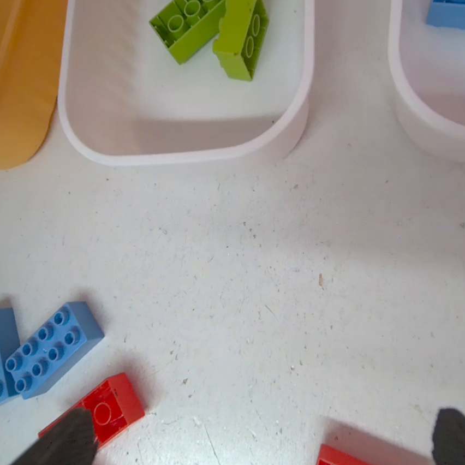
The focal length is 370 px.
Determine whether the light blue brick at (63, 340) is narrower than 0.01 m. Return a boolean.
False

